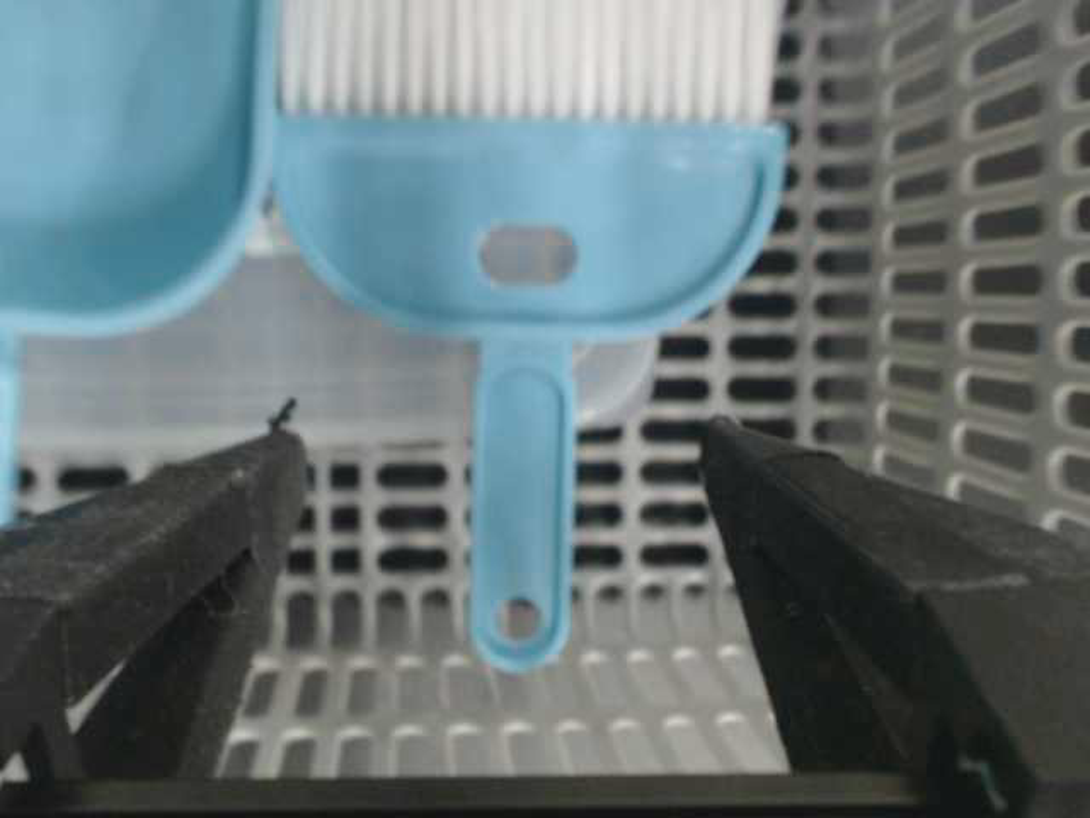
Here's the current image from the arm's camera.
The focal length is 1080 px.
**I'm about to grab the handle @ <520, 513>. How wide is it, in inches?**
~1 inch

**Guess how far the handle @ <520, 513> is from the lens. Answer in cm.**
~28 centimetres

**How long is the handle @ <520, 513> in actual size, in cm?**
~8 centimetres

